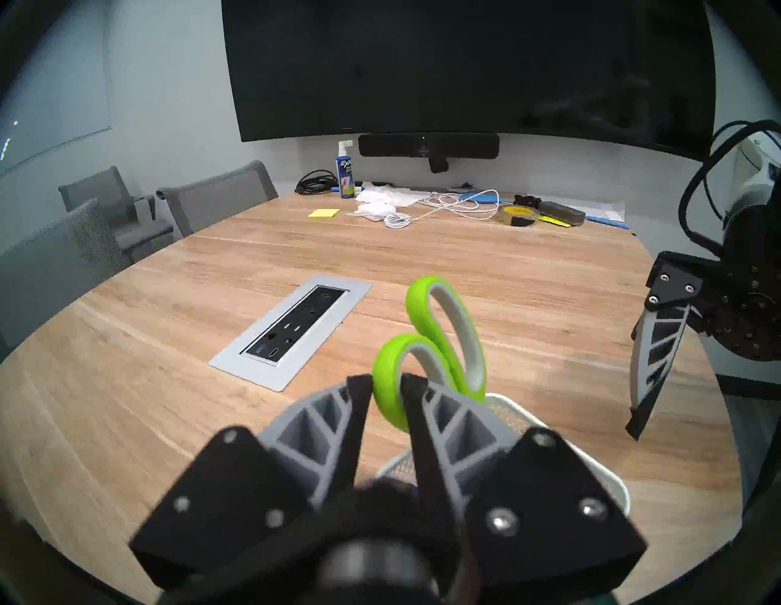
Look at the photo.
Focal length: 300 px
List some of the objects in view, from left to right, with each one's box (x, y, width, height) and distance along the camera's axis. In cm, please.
gray mesh chair: [59, 166, 114, 91], 168.7 cm
gray mesh chair: [156, 160, 122, 77], 83.9 cm
large black television: [222, 0, 493, 159], 58.1 cm
black coiled cable: [295, 169, 44, 26], 121.3 cm
blue spray bottle: [336, 140, 19, 58], 97.5 cm
white crumpled paper: [351, 201, 45, 20], 80.0 cm
white cable: [383, 189, 118, 40], 86.1 cm
yellow tape roll: [495, 205, 44, 22], 72.2 cm

